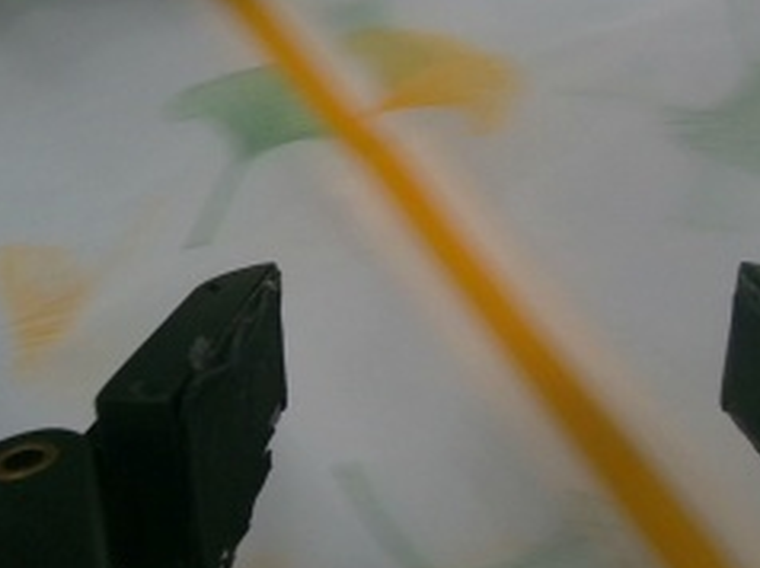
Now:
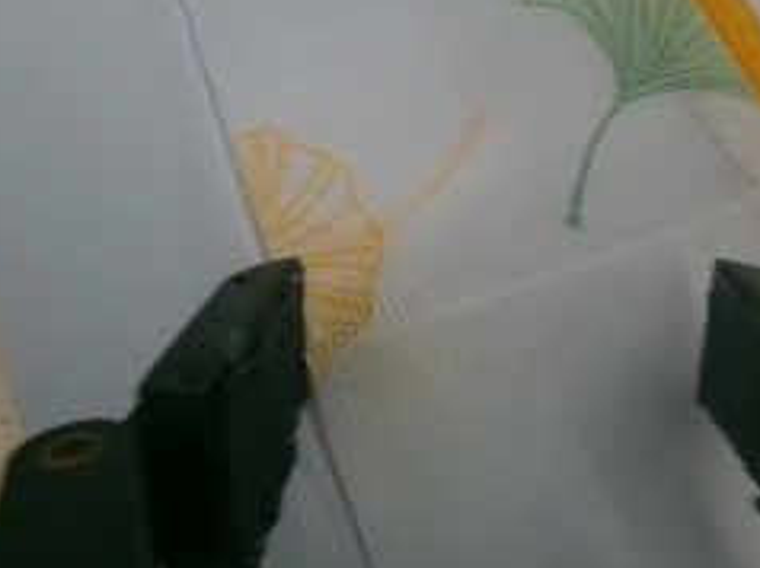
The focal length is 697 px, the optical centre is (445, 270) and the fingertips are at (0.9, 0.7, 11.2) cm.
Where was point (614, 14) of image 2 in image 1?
[239, 109]
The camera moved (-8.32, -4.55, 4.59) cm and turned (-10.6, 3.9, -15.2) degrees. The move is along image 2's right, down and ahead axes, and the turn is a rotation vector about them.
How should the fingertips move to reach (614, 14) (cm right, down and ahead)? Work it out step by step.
In image 1: (239, 109)
Lens distortion: small
Corrected for the turn = (239, 109) rotated by (10.6, -3.9, 15.2) degrees = (243, -100)
Parallax in x = 243 - 614 = -371 px
Pixels from centre = 243 - 445 = -202 px
Depth = (focal length * move right - pixels from centre * move ahead) / parallax = (697 * (-8.32) - (-202) * 4.59) / (-371) = (-5799.04 - (-927.18)) / (-371) = -4871.86 / (-371) = 13.1 cm
Right of the camera = (x - centre x) * depth / focal length = (614 - 445) * 13.1 / 697 = 3.2 cm
Down from the camera = (y - centre y) * depth / focal length = (14 - 270) * 13.1 / 697 = -4.8 cm
Offset = (right, down, depth) - fingertips = (3.2, -4.8, 13.1) - (0.9, 0.7, 11.2) = (2.3, -5.5, 1.9) cm
Would the fingertips close on that exact spot? no
